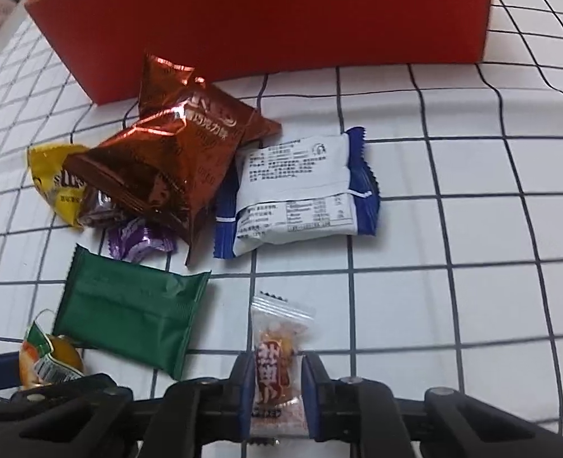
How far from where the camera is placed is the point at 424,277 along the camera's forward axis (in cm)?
18.4

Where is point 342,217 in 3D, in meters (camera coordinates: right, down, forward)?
(0.028, -0.005, 0.189)

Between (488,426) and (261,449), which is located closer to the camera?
(488,426)

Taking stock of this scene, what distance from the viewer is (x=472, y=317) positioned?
17.1cm

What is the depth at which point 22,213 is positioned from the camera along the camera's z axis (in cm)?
25.8

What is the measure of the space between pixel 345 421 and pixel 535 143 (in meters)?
0.201

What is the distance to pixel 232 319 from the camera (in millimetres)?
193

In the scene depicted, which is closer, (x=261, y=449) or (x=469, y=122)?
(x=261, y=449)

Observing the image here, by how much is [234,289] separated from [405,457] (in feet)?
0.482

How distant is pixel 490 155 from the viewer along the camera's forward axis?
0.680 feet

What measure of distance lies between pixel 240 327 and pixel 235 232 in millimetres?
47

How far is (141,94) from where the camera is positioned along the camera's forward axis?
21.0 cm

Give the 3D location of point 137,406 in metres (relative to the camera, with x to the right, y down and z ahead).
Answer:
(-0.033, 0.040, 0.084)

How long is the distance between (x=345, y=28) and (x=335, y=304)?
0.524 ft

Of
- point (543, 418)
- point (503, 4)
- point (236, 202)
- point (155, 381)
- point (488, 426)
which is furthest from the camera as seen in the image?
point (503, 4)

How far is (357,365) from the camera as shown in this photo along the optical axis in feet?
0.565

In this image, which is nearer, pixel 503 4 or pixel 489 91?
pixel 489 91

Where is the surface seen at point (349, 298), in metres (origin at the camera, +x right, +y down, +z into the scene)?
(0.031, 0.031, 0.187)

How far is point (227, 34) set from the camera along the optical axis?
235 mm

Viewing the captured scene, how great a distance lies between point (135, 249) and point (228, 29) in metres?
0.140

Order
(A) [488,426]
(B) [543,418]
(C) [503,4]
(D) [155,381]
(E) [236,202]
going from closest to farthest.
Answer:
(A) [488,426] → (B) [543,418] → (D) [155,381] → (E) [236,202] → (C) [503,4]

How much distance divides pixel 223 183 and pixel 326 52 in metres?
0.111

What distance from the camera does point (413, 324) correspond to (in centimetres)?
17.6
